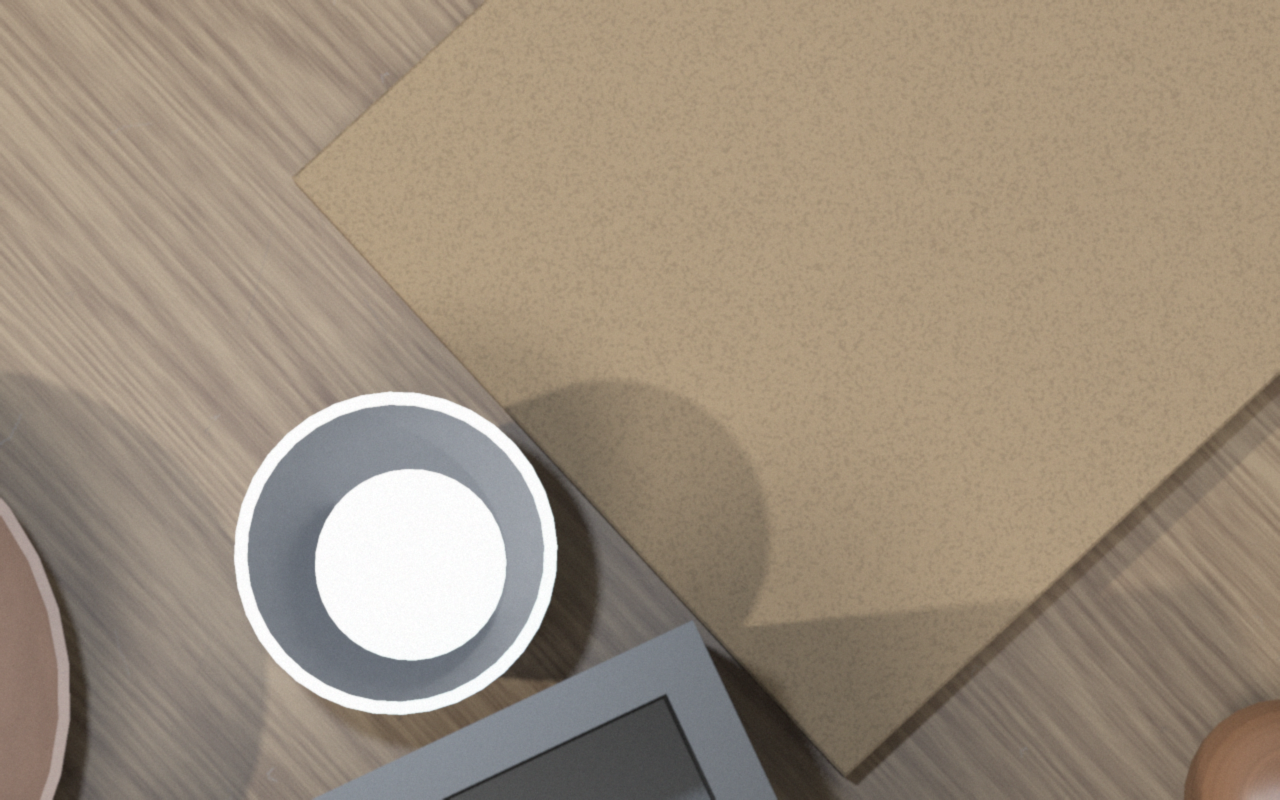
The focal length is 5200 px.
| camera-to-cup at column 395, row 553 distance | 1.46 meters |
| distance camera to the spot at pixel column 311, row 233 | 1.47 meters |
| range to the spot at pixel column 987, row 4 | 1.45 meters |
| distance camera to the spot at pixel column 492, row 298 | 1.44 meters |
| camera depth of the spot at pixel column 1262, row 115 | 1.44 meters |
| the spot at pixel column 706, row 246 depth (from camera) | 1.44 meters |
| direct distance the cup at column 395, row 553–the spot at pixel column 706, row 246 | 0.12 meters |
| camera-to-spot at pixel column 165, row 210 distance | 1.47 meters |
